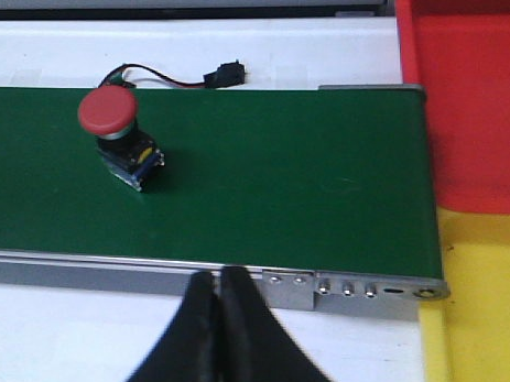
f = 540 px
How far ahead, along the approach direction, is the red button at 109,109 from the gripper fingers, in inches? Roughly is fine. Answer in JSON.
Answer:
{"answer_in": 9}
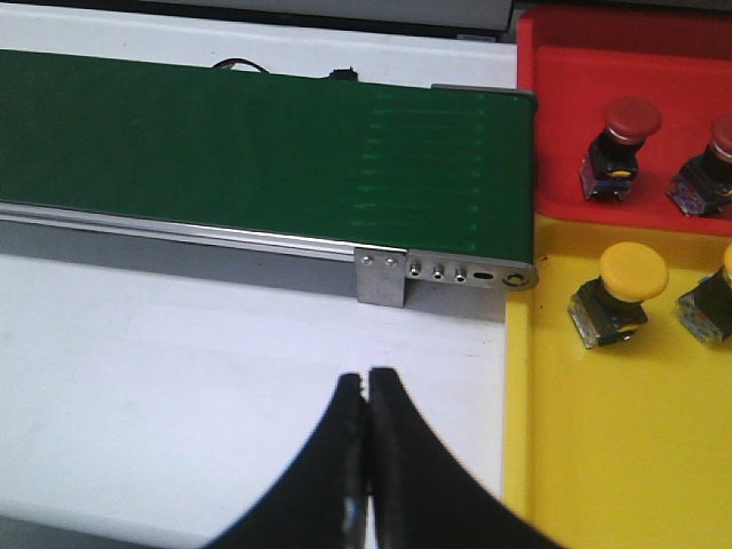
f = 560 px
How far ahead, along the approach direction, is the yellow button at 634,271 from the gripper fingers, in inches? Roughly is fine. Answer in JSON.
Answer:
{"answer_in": 8}
